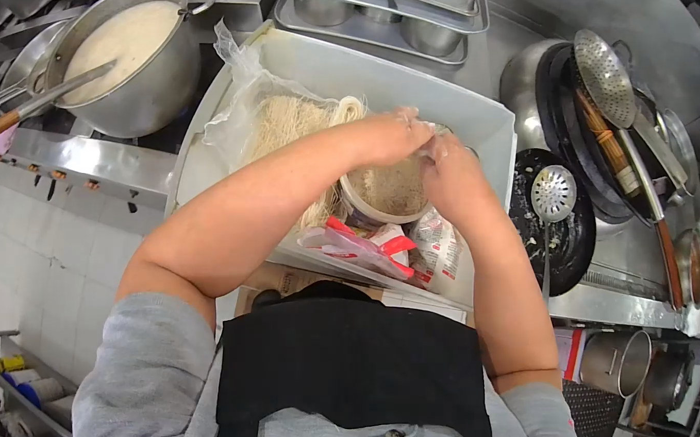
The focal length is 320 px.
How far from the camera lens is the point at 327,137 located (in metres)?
0.27

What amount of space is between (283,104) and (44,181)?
4.644ft

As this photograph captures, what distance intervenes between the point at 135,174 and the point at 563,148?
1.02 metres

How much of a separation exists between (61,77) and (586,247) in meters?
1.11

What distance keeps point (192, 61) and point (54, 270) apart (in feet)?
5.00

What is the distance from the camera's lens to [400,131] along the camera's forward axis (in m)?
0.29

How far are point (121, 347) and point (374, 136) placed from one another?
0.872 feet

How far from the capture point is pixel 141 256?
23.4cm

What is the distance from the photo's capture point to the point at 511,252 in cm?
28.2

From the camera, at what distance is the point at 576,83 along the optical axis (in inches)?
21.10

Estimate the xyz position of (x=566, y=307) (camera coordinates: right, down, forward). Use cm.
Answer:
(48.3, 18.9, 55.9)

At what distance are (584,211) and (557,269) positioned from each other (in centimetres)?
14.3

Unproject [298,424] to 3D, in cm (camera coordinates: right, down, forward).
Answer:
(-2.8, 12.3, 15.9)

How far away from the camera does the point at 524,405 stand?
0.744 ft

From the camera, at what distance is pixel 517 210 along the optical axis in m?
0.58

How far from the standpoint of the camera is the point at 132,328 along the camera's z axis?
17.2cm

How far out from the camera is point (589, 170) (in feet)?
1.80

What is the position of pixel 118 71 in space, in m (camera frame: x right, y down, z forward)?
(-0.410, -0.272, 0.416)
